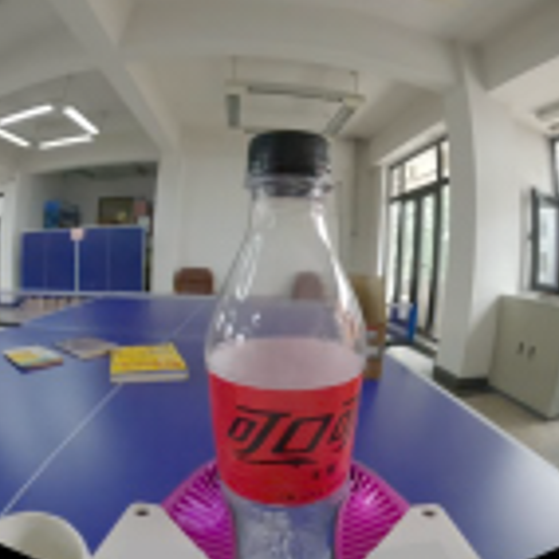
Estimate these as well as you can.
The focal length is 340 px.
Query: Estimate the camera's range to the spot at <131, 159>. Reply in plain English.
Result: The spot at <131, 159> sits 245.6 inches from the camera.
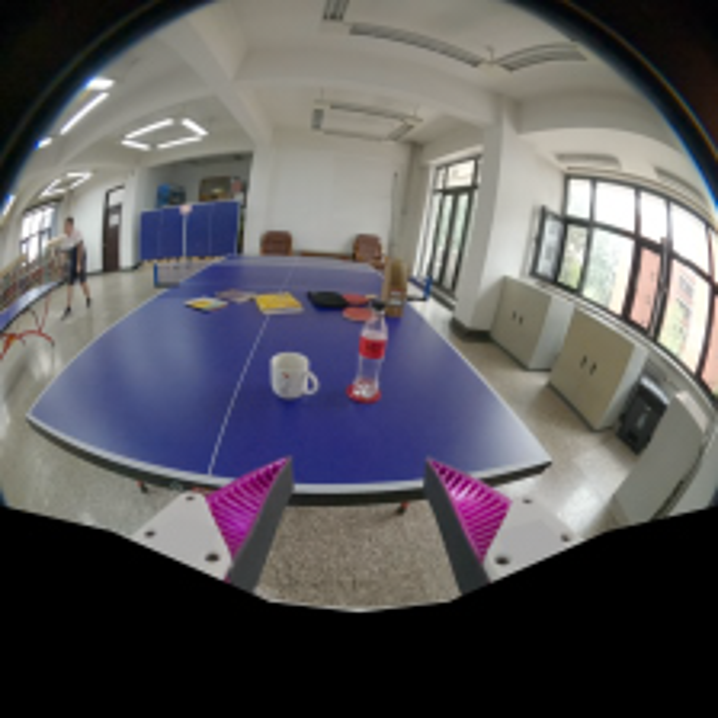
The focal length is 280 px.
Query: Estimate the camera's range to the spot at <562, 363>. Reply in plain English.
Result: The spot at <562, 363> sits 94.0 inches from the camera.
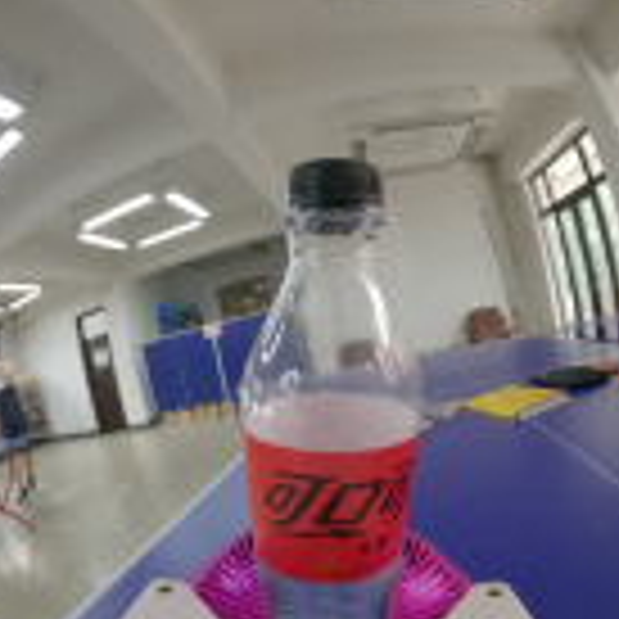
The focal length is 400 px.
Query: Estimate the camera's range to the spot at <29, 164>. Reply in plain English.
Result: The spot at <29, 164> sits 127.9 inches from the camera.
